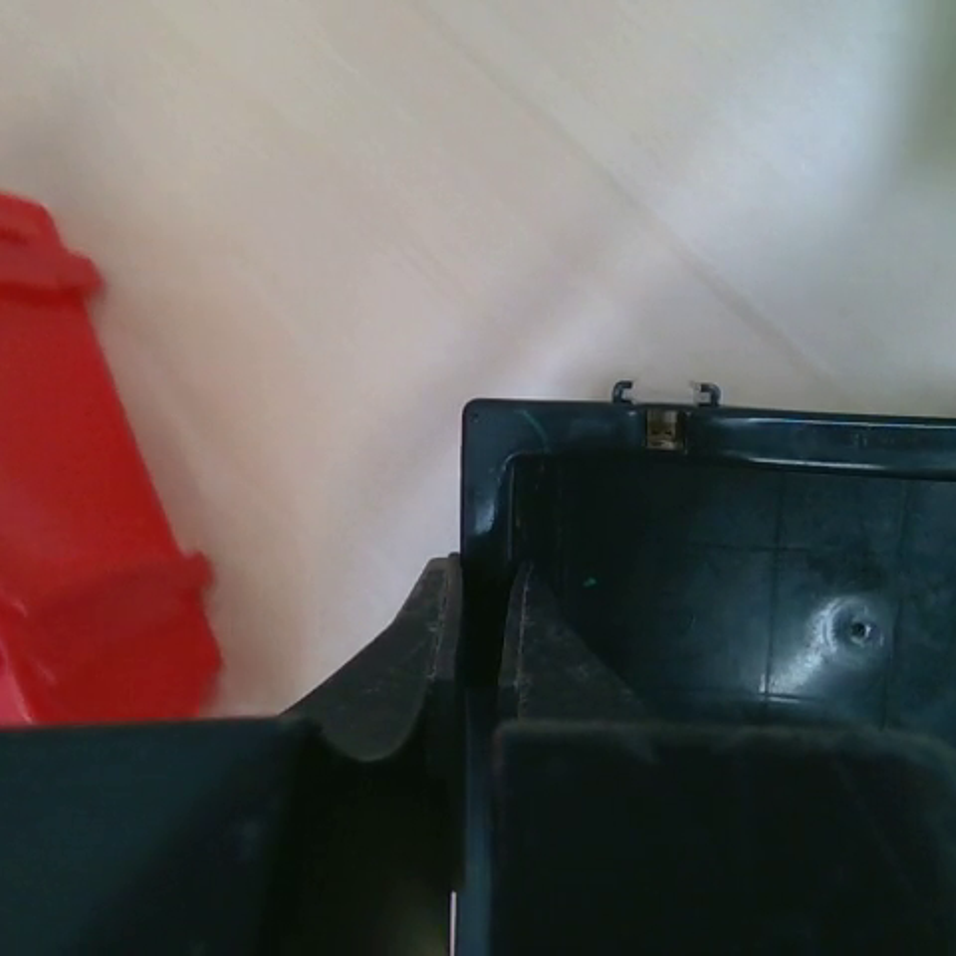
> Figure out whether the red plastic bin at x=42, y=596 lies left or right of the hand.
I'd say left.
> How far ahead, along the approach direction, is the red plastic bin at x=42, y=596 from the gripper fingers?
It's 6 millimetres.
